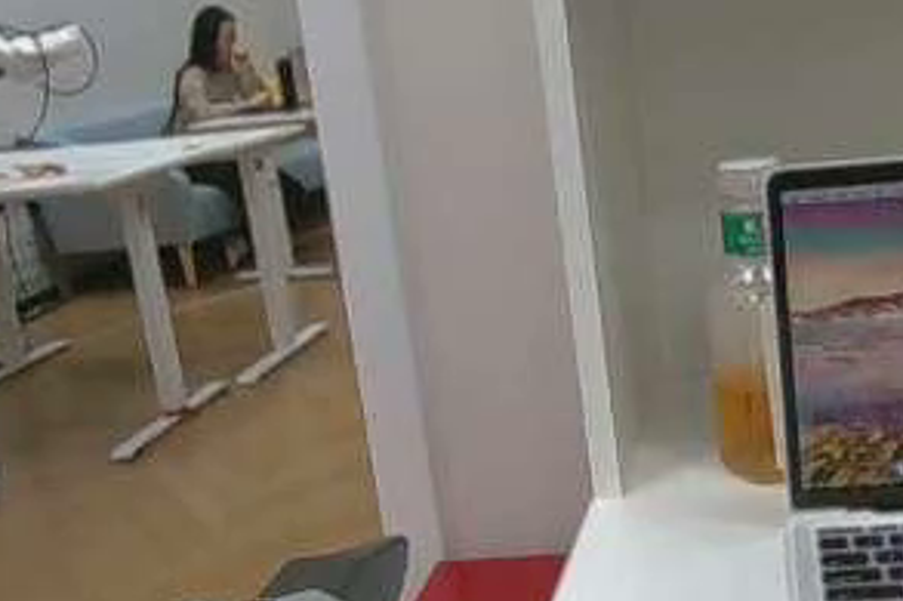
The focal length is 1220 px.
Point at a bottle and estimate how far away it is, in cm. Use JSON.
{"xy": [744, 303], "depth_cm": 74.9}
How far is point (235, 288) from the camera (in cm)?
507.7
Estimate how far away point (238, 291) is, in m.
5.066
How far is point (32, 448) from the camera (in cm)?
335.5
